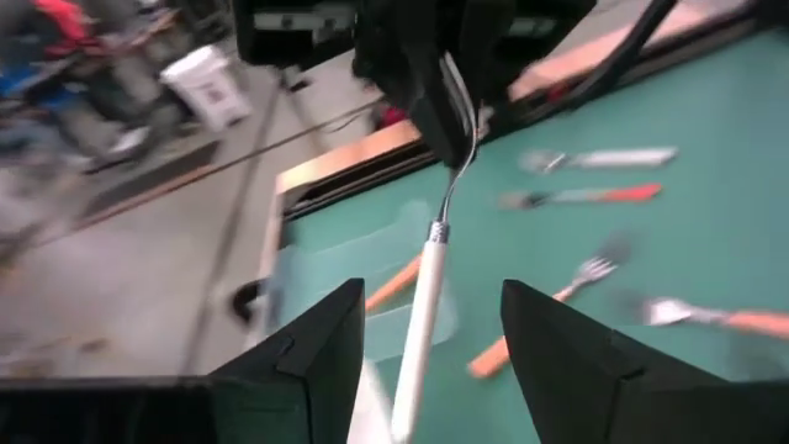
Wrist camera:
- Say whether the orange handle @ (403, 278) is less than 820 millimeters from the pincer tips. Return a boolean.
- True
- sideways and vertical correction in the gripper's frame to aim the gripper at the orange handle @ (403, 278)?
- Left: 5 millimeters; down: 153 millimeters
